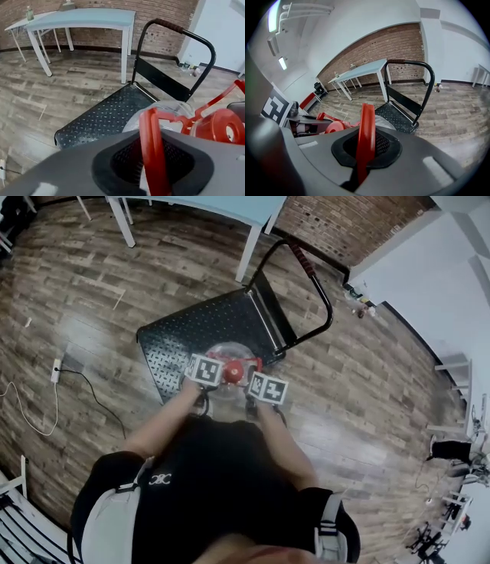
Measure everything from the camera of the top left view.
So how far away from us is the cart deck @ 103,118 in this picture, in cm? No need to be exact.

79

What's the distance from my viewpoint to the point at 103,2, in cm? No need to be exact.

100

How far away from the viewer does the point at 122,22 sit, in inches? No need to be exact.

24

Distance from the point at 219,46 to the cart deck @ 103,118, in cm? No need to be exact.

227

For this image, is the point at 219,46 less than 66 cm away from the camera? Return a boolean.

False

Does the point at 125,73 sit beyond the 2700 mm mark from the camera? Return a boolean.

False

